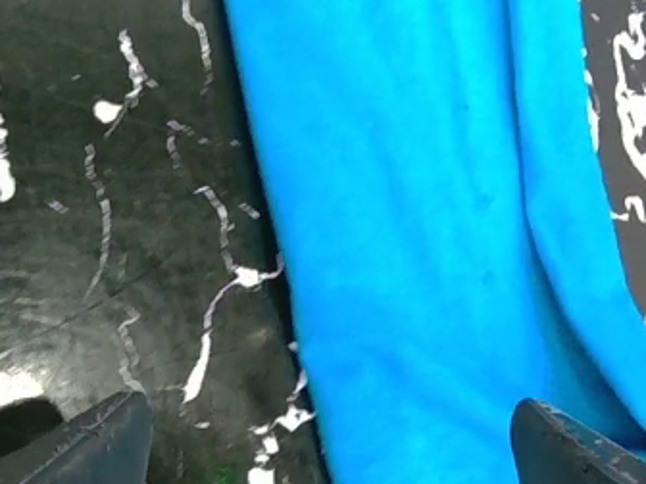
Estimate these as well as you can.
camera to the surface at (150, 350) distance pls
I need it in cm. I'd estimate 19.6 centimeters.
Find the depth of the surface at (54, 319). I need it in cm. About 18.5 centimeters.
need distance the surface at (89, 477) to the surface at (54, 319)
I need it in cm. That's roughly 8.1 centimeters.
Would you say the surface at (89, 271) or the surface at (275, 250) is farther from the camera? The surface at (275, 250) lies farther out.
